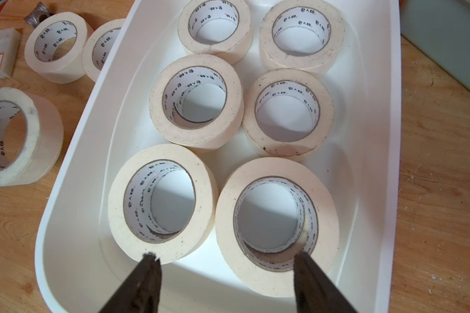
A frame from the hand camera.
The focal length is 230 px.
Tell me the sideways offset of the art tape seen at column 290, row 75 relative to the end effector. Measure in centimetres.
=> 8.5 centimetres to the right
Tell me whether the art tape seen at column 290, row 75 is above or below the gripper axis in the wrist view, and how far. Measure in centimetres.
=> 1.4 centimetres up
What's the approach distance from the fingertips to the art tape seen at column 290, row 75 in centimetres?
=> ~25.0 centimetres
